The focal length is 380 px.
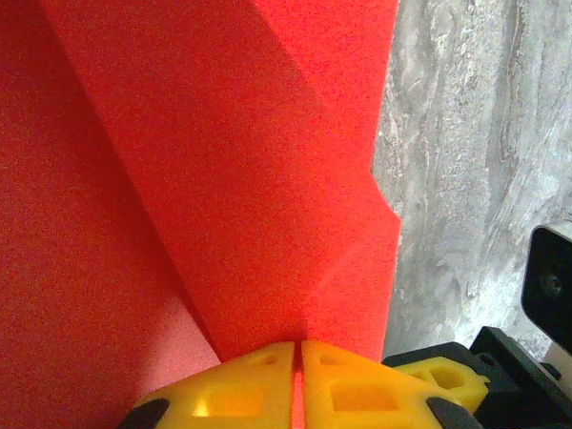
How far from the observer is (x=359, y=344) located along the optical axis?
10.5 centimetres

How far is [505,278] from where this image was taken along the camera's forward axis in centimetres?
35.6

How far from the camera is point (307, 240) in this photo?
0.079 m

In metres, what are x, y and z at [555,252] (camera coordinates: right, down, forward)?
(0.093, 0.013, 0.126)

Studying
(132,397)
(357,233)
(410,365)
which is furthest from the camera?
(410,365)

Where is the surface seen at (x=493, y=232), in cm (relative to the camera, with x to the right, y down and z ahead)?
(14.1, 1.2, 25.0)

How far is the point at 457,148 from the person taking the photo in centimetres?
15.0

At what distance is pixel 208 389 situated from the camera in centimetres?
6.8

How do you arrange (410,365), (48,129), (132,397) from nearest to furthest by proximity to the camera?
(48,129) < (132,397) < (410,365)

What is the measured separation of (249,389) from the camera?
6.9cm

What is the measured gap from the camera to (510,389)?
0.135 meters

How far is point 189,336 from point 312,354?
0.086 feet

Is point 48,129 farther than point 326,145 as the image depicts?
No

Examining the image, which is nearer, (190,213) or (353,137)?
(190,213)

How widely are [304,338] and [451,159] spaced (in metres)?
0.102

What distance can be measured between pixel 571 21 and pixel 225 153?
0.256m

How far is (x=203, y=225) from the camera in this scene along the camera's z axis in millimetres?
65

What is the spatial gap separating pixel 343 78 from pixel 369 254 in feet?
0.138

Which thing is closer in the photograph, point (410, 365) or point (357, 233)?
point (357, 233)

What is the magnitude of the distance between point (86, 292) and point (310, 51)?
5.7 centimetres

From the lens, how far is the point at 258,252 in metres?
0.073

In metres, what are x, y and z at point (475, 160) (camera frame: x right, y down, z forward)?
(0.088, -0.025, 0.173)

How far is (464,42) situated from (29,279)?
0.451 feet
